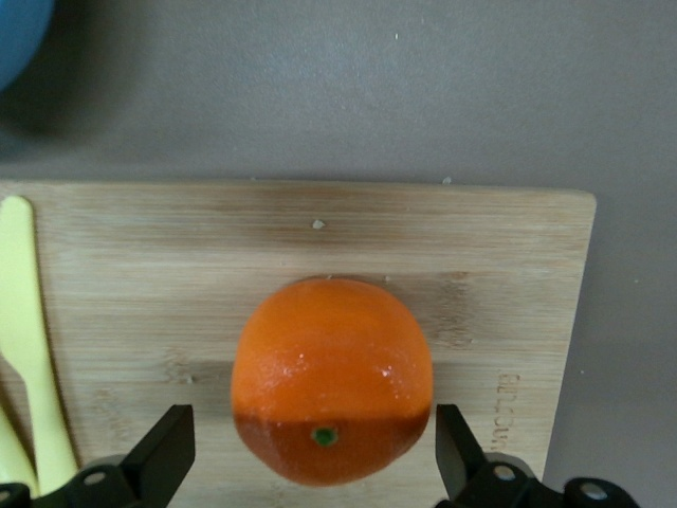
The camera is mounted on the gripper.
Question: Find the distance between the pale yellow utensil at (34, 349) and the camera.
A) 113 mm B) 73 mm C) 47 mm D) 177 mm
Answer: D

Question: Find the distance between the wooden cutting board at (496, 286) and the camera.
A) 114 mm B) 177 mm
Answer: B

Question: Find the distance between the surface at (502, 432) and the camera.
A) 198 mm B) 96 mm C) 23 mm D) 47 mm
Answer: A

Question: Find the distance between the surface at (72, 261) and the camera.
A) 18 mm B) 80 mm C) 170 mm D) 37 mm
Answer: C

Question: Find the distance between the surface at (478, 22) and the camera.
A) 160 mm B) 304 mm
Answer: A

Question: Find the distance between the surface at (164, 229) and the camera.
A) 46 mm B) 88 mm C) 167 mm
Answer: C

